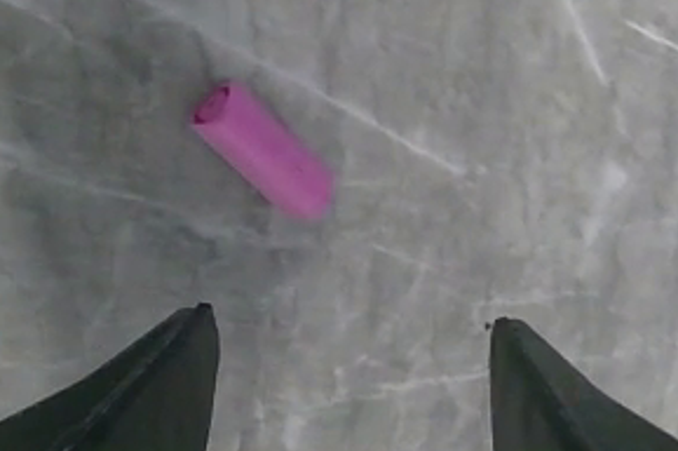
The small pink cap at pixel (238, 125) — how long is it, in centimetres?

3.5 centimeters

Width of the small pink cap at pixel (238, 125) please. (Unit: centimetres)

1.3 centimeters

